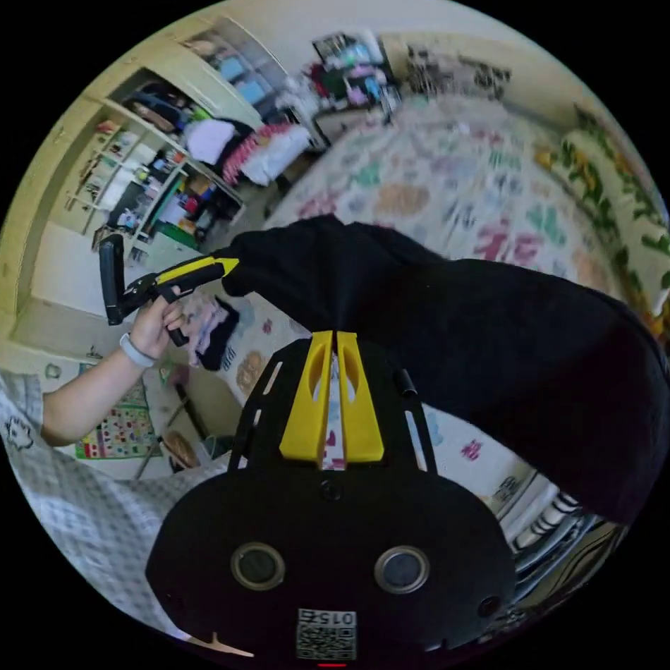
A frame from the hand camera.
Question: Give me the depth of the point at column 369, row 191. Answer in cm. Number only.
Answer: 68.0

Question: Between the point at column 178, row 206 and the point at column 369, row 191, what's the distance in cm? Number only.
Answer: 271.5

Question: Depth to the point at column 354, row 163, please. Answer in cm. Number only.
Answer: 76.7

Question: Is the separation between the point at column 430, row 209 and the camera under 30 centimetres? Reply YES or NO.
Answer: NO.

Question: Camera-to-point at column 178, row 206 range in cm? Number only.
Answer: 182.0

